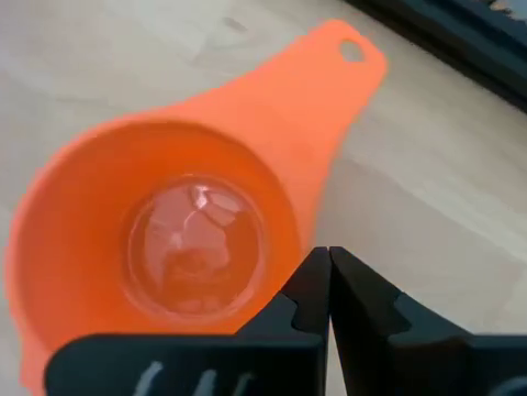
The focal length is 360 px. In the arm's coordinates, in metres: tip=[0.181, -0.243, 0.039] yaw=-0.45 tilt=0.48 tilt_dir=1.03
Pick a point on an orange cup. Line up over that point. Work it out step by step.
Orange cup: at (164, 223)
Where the gripper would land: (312, 255)
Error right in the picture ≈ -0.060 m
Error up in the picture ≈ 0.012 m
Picture right, in the arm's axes = (cos(yaw), sin(yaw)) = (cos(-0.45), sin(-0.45)) = (0.900, -0.435)
Picture up, in the arm's axes = (-sin(yaw), cos(yaw)) = (0.435, 0.900)
Move = error right × picture right + error up × picture up = -0.060 × (0.900, -0.435) + 0.012 × (0.435, 0.900) = (-0.049, 0.037) m
Target = tip + move = (0.181, -0.243) + (-0.049, 0.037) = (0.132, -0.206) m
Distance to move = √((-0.049)² + 0.037²) = 0.061 m
Already lined up (within 0.02 m)? 0.061 ≥ 0.02, so no
